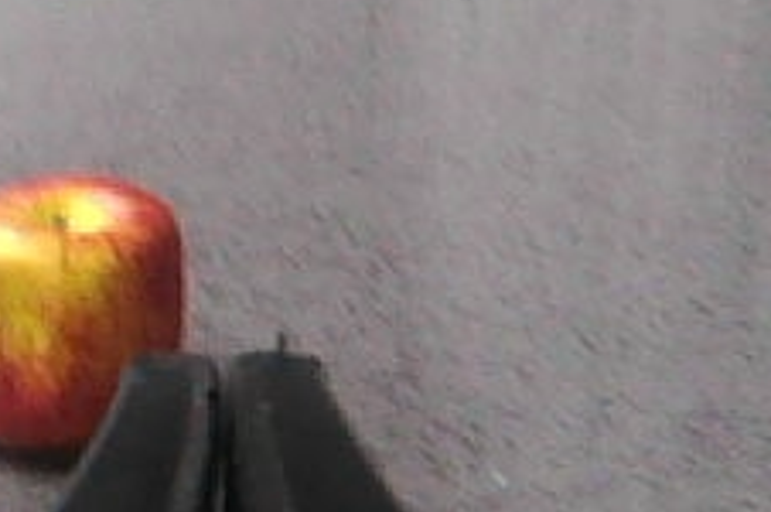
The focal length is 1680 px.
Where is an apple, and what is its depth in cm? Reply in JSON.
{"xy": [59, 264], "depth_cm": 44.3}
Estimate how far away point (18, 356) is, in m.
0.446
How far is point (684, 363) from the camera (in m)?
0.512
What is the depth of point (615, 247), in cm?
58.8
